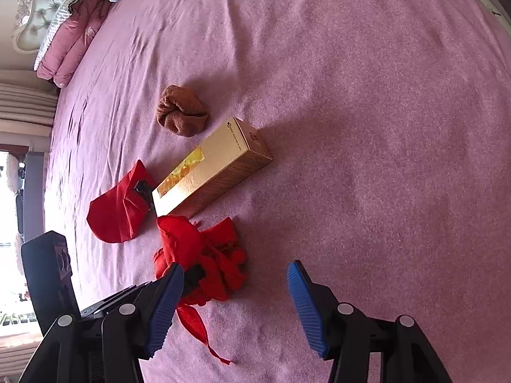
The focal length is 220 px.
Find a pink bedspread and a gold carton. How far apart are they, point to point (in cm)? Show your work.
Pink bedspread: pixel (382, 85), depth: about 12.6 cm
Gold carton: pixel (235, 151), depth: about 16.2 cm
Gap in the image plane: about 12.7 cm
Depth gap = 16.2 - 12.6 = 3.6 cm
Distance = sqrt(gap in the image plane^2 + depth gap^2) = sqrt(12.7^2 + 3.6^2) = 13.2 cm
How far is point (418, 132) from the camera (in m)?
0.114
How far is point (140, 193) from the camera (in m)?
0.254
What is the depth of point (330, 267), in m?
0.155
